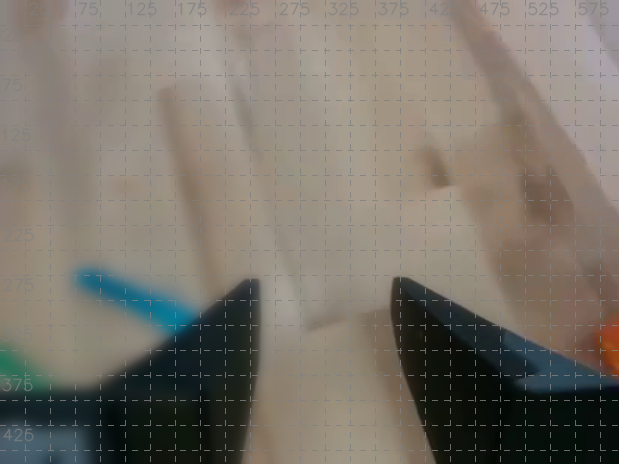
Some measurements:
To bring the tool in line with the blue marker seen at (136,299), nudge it left.
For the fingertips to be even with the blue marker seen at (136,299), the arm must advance 94 mm.
